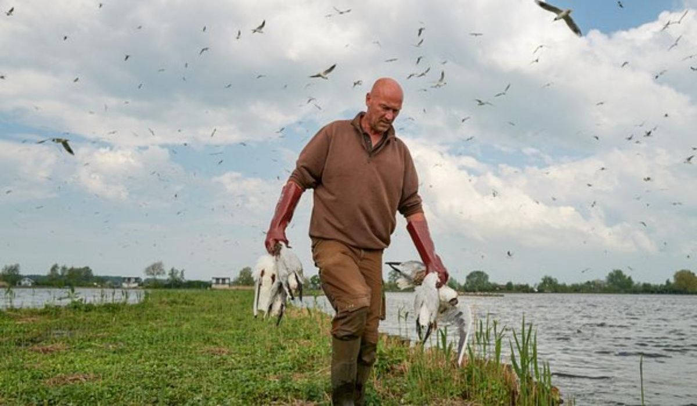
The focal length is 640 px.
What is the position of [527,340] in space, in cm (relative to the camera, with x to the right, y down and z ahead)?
(150, 115, 538)

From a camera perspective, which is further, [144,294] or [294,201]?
[144,294]

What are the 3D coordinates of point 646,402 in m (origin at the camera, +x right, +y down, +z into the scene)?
(4.63, 3.10, 9.98)

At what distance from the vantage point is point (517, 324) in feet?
78.8

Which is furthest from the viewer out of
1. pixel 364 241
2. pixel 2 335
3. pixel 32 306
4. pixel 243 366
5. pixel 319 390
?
pixel 32 306

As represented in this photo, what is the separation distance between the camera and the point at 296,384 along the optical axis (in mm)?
6359

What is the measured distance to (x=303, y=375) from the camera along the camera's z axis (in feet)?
23.6

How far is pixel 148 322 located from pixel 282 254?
12.1 m

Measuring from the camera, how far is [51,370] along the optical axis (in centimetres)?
809

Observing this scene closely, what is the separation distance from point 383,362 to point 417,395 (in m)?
1.59

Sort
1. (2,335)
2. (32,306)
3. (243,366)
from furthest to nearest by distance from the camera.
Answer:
(32,306)
(2,335)
(243,366)

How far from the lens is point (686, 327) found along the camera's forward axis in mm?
28172

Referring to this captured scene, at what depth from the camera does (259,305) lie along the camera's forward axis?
5.04 metres

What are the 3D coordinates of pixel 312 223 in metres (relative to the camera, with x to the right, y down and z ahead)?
(-0.28, 0.16, 4.94)

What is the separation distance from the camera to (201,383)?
684 cm

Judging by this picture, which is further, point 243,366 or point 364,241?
point 243,366

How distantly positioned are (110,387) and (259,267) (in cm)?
291

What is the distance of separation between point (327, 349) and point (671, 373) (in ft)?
27.5

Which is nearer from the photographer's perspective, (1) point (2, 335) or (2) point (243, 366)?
(2) point (243, 366)

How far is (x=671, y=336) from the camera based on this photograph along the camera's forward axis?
75.0 ft

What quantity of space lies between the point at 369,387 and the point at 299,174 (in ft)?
7.92

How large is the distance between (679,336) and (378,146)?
22249mm

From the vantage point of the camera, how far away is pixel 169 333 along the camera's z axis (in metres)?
12.2
